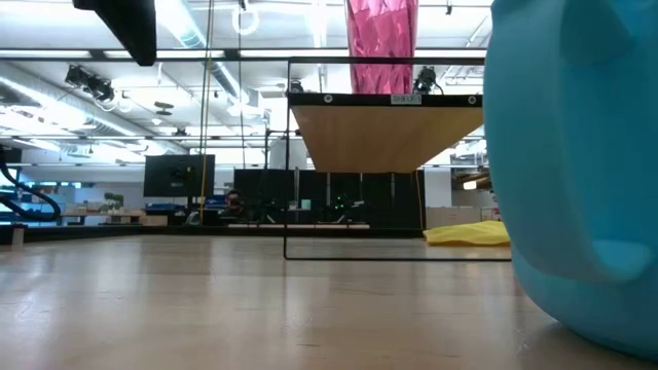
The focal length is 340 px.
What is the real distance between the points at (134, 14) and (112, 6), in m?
0.014
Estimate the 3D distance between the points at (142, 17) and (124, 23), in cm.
1.3
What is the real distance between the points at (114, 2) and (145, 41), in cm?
3.0
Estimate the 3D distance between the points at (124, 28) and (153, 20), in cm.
2.1
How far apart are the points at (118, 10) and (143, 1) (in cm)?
1.9
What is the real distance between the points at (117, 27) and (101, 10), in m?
0.017
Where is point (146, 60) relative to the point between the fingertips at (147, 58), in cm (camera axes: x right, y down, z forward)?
-0.3, 0.0, 0.4
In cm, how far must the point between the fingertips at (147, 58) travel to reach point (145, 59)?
0.6
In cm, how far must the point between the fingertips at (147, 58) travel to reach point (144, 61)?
0.6
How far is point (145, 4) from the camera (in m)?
0.250
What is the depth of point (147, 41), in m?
0.257
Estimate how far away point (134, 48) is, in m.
0.268
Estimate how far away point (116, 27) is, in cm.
26.2
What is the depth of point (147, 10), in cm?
25.2
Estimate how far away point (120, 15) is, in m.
0.243
